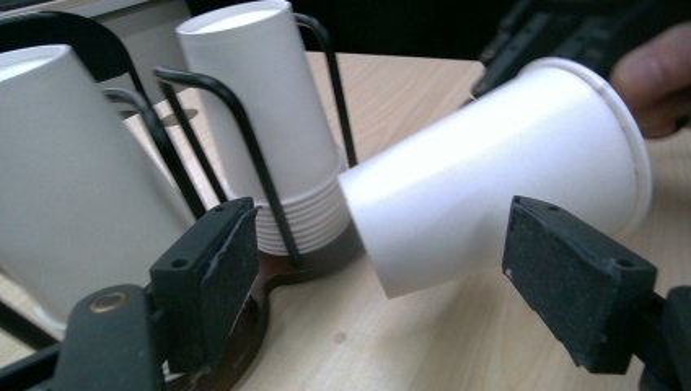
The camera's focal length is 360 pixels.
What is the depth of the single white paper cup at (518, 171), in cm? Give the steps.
Physical span ≈ 9.2 cm
Opposite edges: (360, 235), (637, 124)
Span in the image = √((637 - 360)² + (235 - 124)²) = 298 px
Distance = focal length · physical span / span in the image = 360 · 9.2 / 298 = 11.1 cm
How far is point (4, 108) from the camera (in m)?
0.099
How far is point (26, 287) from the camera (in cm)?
12.7
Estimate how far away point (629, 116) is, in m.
0.107
